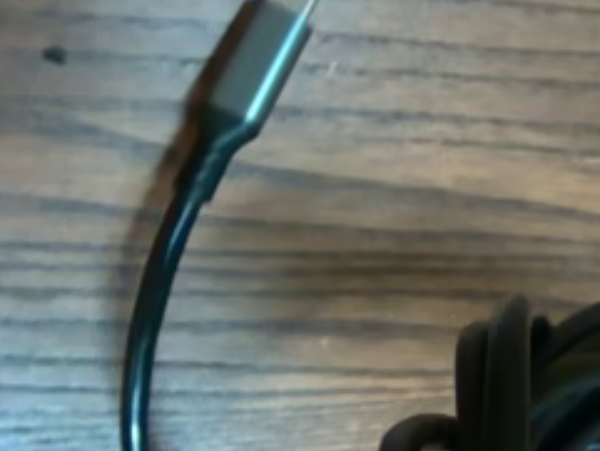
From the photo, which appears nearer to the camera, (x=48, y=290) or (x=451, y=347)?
(x=48, y=290)

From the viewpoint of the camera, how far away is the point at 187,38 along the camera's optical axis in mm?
150

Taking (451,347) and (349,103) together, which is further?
(451,347)

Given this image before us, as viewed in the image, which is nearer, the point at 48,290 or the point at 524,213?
the point at 48,290

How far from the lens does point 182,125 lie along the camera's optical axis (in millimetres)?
154

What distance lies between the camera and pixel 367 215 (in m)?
0.168

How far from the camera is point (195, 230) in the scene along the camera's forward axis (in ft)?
0.525

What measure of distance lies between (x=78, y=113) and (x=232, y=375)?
0.192ft

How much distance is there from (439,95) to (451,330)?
0.174ft

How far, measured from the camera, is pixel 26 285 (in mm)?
155

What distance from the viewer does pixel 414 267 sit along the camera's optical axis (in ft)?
0.571

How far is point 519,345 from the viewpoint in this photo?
0.322 ft

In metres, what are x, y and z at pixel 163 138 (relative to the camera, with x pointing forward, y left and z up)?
(0.154, 0.023, 0.015)

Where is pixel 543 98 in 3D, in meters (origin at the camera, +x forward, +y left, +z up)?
(0.171, -0.052, 0.028)

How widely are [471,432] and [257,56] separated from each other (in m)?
0.085

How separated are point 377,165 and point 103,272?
0.182 ft

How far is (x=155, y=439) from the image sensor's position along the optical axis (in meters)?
0.170

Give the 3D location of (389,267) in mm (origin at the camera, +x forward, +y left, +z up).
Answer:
(172, -19, -9)

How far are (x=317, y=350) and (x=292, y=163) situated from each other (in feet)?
0.133

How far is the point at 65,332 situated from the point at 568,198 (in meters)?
0.109

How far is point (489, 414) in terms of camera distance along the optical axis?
9.1cm
